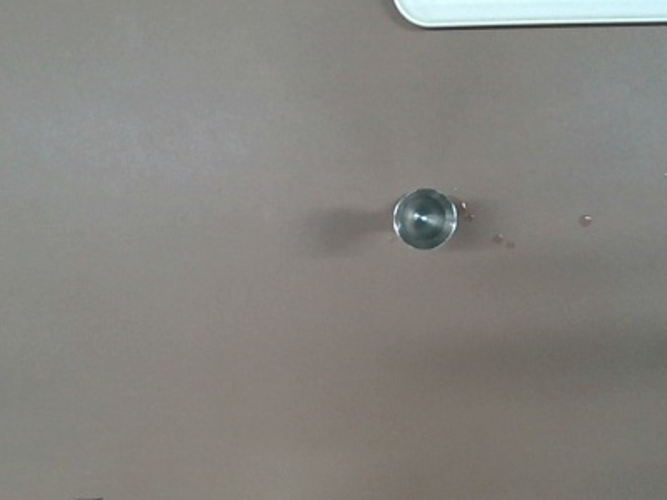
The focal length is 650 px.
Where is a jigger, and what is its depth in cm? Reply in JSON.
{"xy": [427, 219], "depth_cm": 59.5}
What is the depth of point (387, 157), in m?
0.600
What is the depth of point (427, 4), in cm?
57.2
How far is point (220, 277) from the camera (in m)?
0.625
